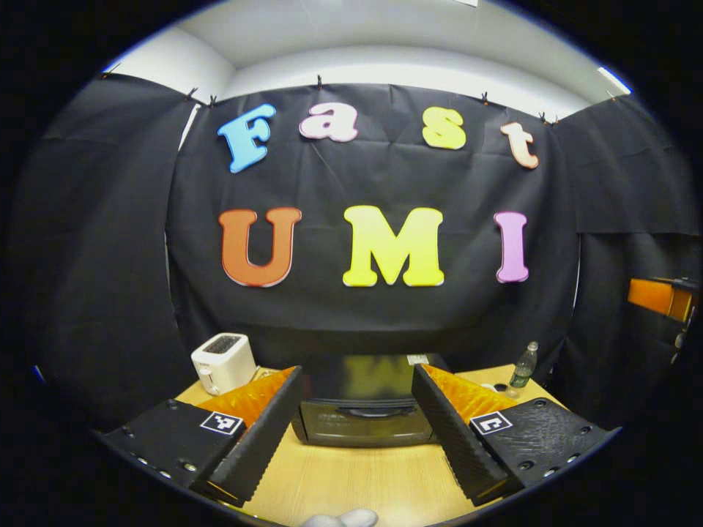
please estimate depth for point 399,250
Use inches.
I'd say 27.3 inches.
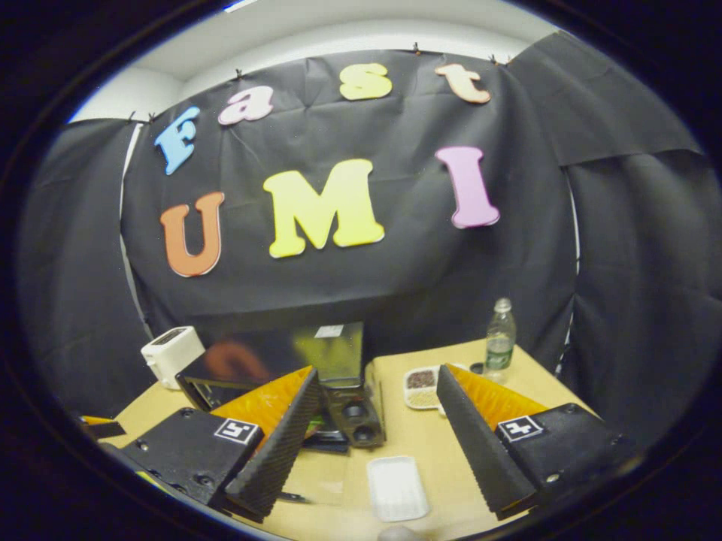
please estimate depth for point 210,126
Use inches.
I'd say 25.9 inches.
